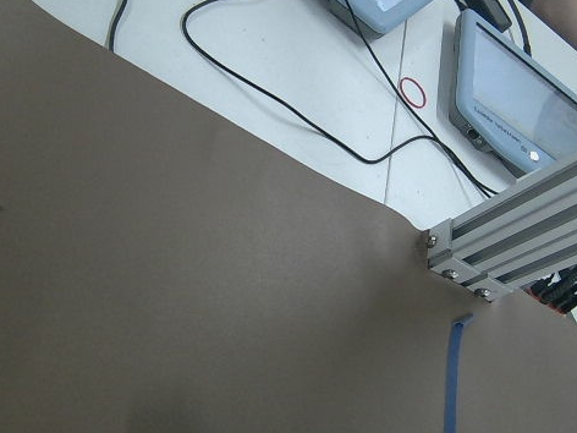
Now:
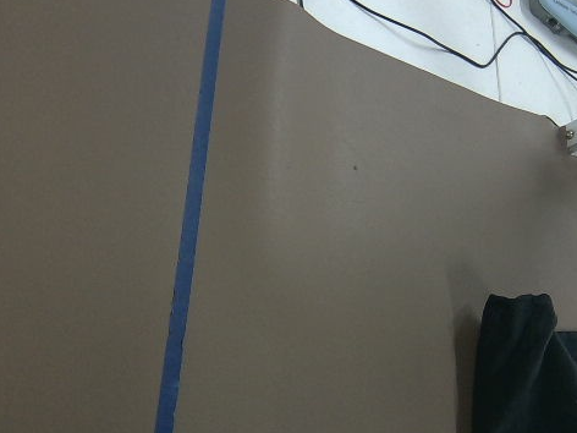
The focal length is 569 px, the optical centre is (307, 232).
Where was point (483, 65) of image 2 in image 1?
[370, 161]
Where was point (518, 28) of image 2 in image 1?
[428, 132]
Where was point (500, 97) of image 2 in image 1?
[384, 199]
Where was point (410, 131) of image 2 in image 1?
[145, 179]
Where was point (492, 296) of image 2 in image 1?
out of view
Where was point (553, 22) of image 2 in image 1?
[474, 134]
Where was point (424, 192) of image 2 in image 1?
[137, 274]
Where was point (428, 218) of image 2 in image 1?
[128, 316]
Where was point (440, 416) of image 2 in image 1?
out of view
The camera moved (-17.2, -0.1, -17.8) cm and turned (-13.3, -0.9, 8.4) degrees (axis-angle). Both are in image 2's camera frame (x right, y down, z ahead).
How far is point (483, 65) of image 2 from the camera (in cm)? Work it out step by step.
Match in image 1: (370, 161)
Lens distortion: small
With the camera's turn undone = (370, 161) rotated by (13.3, 0.9, -8.4) degrees = (361, 11)
Parallax in x = 361 - 483 = -122 px
Pixels from centre = 361 - 307 = 54 px
Depth = (focal length * move right - pixels from centre * move ahead) / parallax = (569 * (-17.2) - 54 * (-17.8)) / (-122) = (-9786.8 - (-961.2)) / (-122) = -8825.6 / (-122) = 72.3 cm
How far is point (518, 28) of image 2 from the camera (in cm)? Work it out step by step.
Match in image 1: (428, 132)
Lens distortion: small
With the camera's turn undone = (428, 132) rotated by (13.3, 0.9, -8.4) degrees = (420, -32)
Parallax in x = 420 - 518 = -98 px
Pixels from centre = 420 - 307 = 113 px
Depth = (focal length * move right - pixels from centre * move ahead) / parallax = (569 * (-17.2) - 113 * (-17.8)) / (-98) = (-9786.8 - (-2011.4)) / (-98) = -7775.4 / (-98) = 79.3 cm
